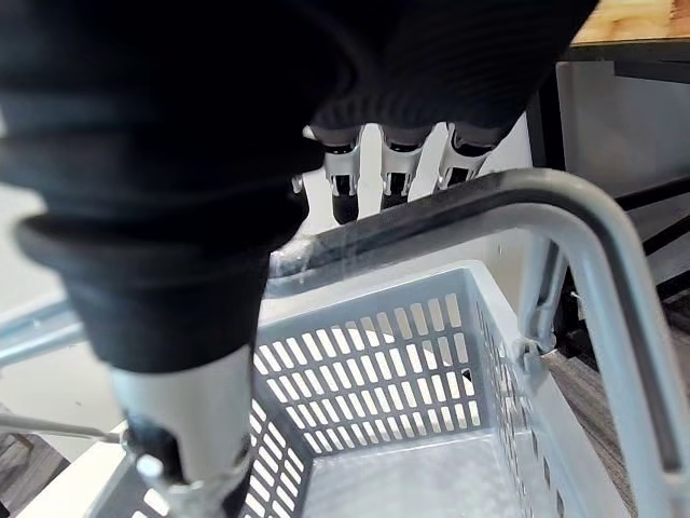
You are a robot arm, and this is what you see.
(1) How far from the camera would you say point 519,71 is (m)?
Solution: 0.064 meters
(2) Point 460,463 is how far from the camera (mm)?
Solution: 326 millimeters
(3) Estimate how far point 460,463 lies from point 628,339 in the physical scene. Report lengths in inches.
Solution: 12.4 inches
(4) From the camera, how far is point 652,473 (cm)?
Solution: 7.7 centimeters
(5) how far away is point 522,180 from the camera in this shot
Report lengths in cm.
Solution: 8.2 centimeters
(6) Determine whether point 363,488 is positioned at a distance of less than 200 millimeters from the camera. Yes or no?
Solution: no
